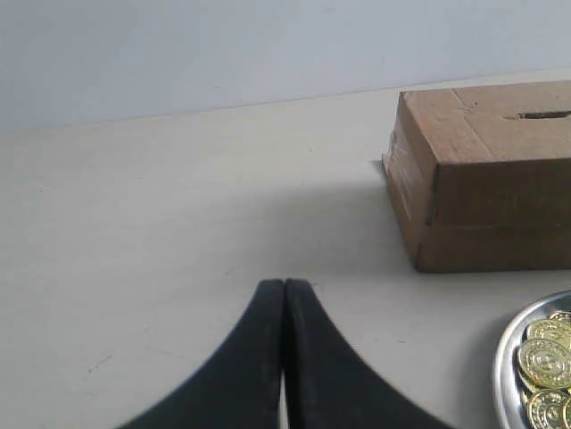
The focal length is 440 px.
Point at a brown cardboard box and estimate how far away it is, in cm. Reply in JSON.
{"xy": [476, 160], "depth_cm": 30.1}
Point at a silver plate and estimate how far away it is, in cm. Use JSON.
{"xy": [510, 410], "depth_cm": 25.1}
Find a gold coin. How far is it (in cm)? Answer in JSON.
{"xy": [544, 359], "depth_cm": 27.3}
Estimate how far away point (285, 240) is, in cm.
41.5
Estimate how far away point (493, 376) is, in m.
0.269
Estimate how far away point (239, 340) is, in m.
0.084
